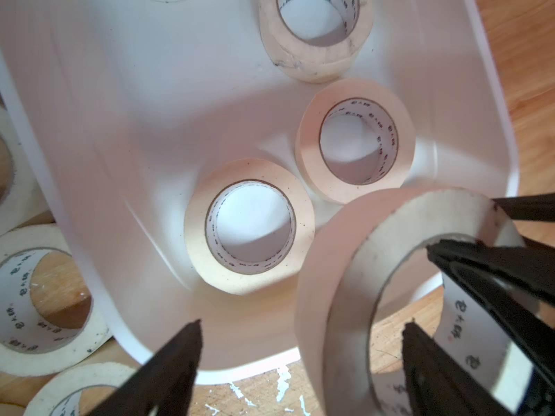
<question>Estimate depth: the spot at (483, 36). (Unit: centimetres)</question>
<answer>18.1</answer>
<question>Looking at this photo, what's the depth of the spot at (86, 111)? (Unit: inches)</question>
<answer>7.7</answer>
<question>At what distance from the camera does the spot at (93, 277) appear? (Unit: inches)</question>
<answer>5.8</answer>
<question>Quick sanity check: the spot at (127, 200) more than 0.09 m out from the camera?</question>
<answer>yes</answer>
